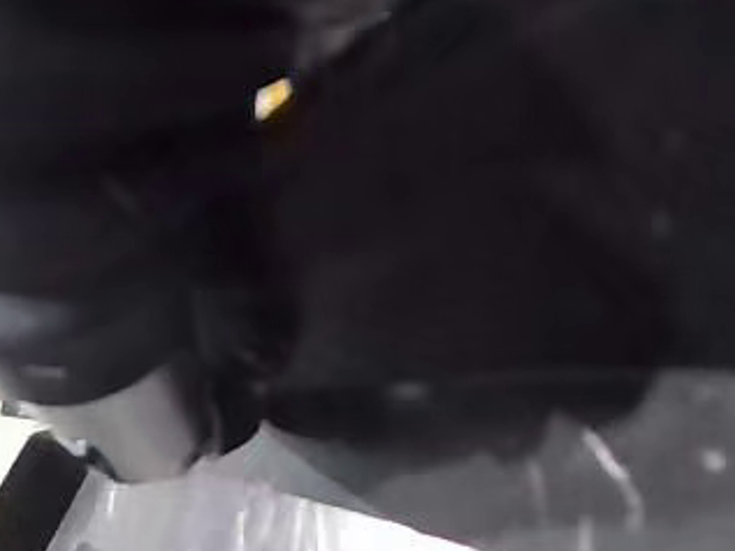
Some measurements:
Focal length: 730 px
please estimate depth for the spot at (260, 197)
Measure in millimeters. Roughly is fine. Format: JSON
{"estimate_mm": 82}
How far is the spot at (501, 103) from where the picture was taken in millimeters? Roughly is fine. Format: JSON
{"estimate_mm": 93}
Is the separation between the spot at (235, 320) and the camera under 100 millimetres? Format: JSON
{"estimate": true}
